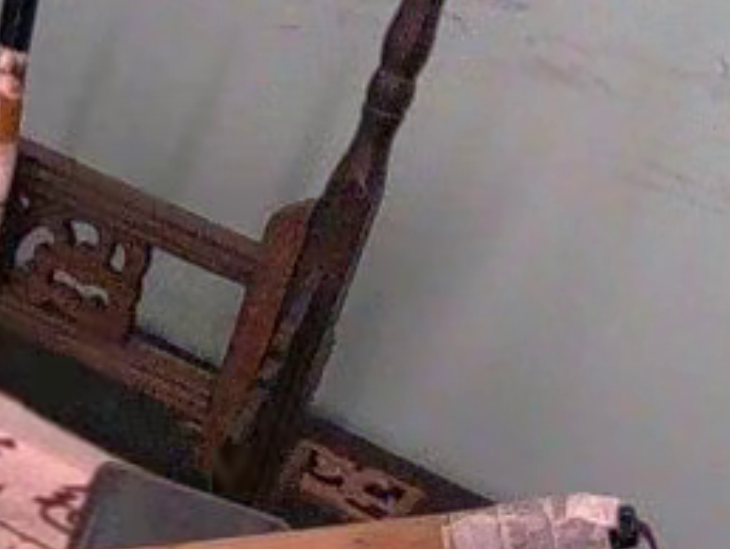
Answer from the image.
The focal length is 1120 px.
What's the distance to the spot at 222,193 from the camera position? Give it in cm. A rough figure will do.
=> 46
Tell me how far into the scene the spot at 691,111 sits, measured from the camera. Give it in cm. A rough figure will do.
=> 38
The spot at 338,459 is how far from the camera? Give it in cm. A rough figure will do.
=> 43
Need depth of the spot at 176,241 from the camera. Give it in cm. A rough figure will do.
=> 33
